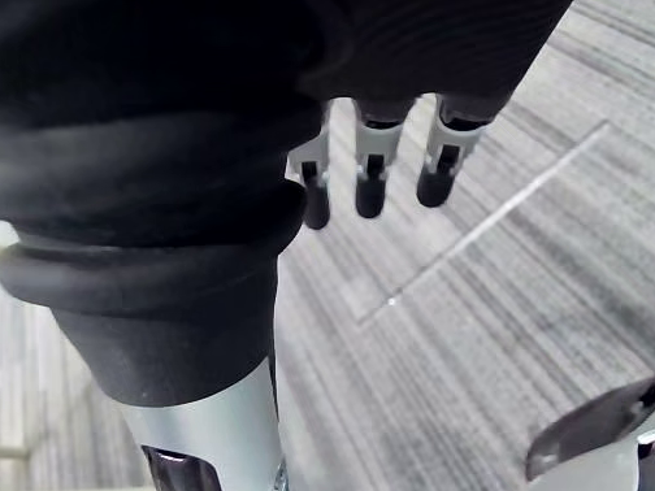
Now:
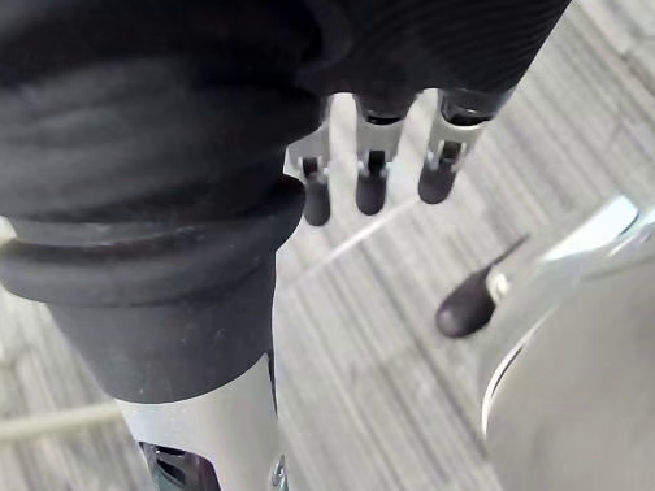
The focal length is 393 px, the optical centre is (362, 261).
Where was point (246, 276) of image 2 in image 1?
on the gripper
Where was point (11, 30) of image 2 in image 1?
on the gripper
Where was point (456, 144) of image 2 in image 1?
on the gripper
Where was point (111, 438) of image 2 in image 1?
out of view
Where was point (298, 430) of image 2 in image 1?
out of view
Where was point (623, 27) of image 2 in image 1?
out of view
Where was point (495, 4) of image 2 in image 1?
on the gripper
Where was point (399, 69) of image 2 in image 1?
on the gripper
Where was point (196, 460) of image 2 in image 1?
on the gripper
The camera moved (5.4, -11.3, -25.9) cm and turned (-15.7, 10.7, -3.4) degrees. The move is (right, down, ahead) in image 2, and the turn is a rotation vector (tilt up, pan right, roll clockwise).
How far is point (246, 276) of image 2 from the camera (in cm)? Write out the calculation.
In image 1: it moves with the camera, so can't triangulate
Depth by eye ≈ 6.2 cm
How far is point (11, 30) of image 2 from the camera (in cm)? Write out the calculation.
In image 1: it moves with the camera, so can't triangulate
Depth by eye ≈ 3.1 cm
